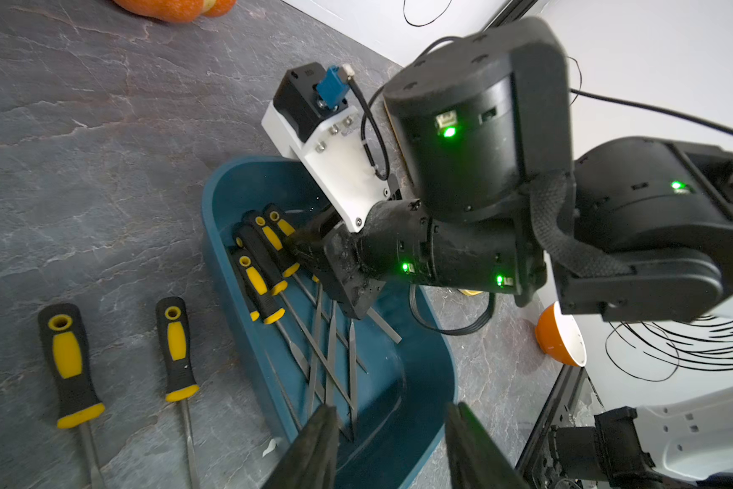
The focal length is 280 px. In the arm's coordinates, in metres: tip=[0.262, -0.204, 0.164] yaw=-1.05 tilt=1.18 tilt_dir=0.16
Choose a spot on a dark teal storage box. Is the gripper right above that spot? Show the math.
Dark teal storage box: pixel (410, 393)
Where the gripper would land: (274, 429)
Gap right in the image ~ 0.151 m
Gap up in the image ~ 0.037 m
Image right, in the arm's axes = (cos(yaw), sin(yaw)) = (cos(-1.05), sin(-1.05)) = (0.498, -0.867)
Image up, in the arm's axes = (-sin(yaw), cos(yaw)) = (0.867, 0.498)
Move = gap right * image right + gap up * image up = 0.151 * (0.498, -0.867) + 0.037 * (0.867, 0.498) = (0.107, -0.112) m
Target = tip + move = (0.262, -0.204) + (0.107, -0.112) = (0.369, -0.316) m
Length of the move = sqrt(0.107**2 + (-0.112)**2) = 0.155 m
Lined up (within 0.02 m)? 0.155 >= 0.02, so no
